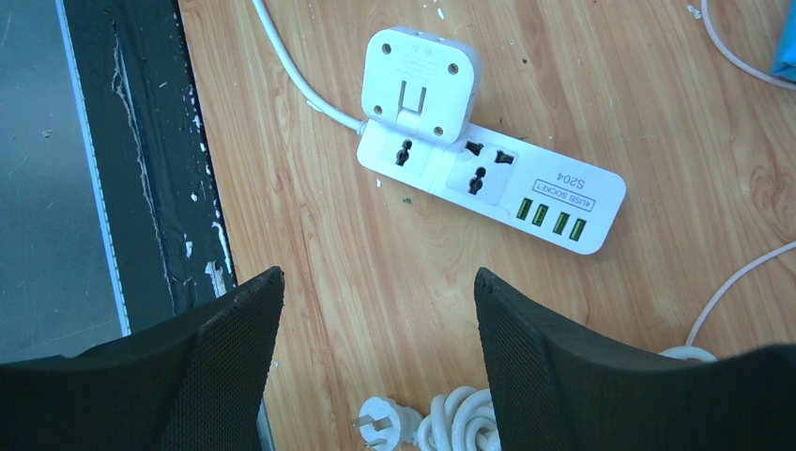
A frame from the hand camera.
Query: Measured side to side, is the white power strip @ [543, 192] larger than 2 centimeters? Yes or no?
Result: Yes.
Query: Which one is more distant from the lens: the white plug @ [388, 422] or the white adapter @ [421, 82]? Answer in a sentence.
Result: The white plug is further.
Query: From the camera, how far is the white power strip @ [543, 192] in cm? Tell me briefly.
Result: 23.2 centimeters or so.
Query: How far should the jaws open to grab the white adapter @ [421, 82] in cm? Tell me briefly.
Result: Looks like 6.6 centimeters.
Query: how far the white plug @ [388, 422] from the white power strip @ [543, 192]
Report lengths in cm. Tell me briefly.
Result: ~17.5 centimeters
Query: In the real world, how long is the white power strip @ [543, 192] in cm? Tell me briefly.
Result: 15.6 centimeters.
